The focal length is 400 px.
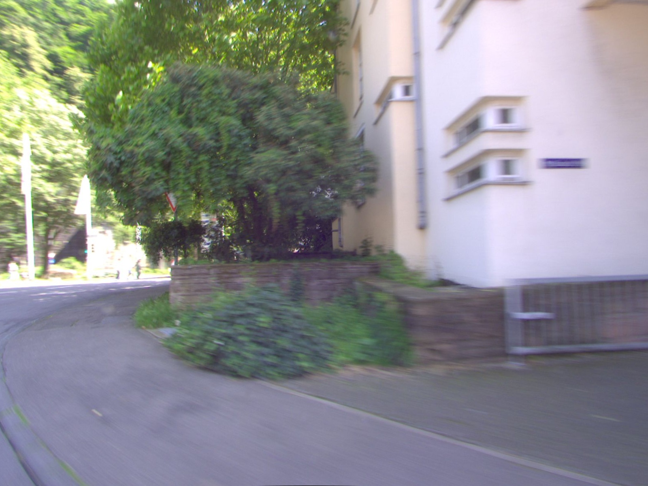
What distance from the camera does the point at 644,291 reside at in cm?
503

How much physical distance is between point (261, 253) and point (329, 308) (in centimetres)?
302

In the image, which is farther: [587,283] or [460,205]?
[460,205]

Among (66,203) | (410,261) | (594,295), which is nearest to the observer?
(594,295)

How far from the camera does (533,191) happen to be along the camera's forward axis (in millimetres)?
6011

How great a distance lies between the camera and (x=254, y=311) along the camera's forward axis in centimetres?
455

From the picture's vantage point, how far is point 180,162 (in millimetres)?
7451

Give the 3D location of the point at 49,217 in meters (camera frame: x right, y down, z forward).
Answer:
(-30.63, -2.72, 43.17)

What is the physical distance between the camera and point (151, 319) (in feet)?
22.7

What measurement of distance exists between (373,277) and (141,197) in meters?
4.58

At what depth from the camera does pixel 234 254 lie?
9.75 meters

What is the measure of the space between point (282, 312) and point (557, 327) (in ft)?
10.8

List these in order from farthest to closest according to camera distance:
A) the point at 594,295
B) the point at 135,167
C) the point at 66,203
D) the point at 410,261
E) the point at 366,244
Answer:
the point at 66,203 → the point at 366,244 → the point at 410,261 → the point at 135,167 → the point at 594,295

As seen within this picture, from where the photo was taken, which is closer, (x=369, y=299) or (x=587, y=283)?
(x=587, y=283)

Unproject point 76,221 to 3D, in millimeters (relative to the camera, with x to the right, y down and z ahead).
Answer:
(-27513, -2304, 43083)

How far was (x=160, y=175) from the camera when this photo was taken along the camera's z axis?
7702mm

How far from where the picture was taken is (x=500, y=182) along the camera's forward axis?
5975 mm

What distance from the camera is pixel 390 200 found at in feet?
28.5

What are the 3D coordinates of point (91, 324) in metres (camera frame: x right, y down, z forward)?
(-4.40, 1.47, 7.31)

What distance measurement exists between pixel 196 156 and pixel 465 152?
493 cm

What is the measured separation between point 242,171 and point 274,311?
14.2 feet

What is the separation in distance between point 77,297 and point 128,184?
7205 millimetres

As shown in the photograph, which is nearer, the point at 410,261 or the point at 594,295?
the point at 594,295
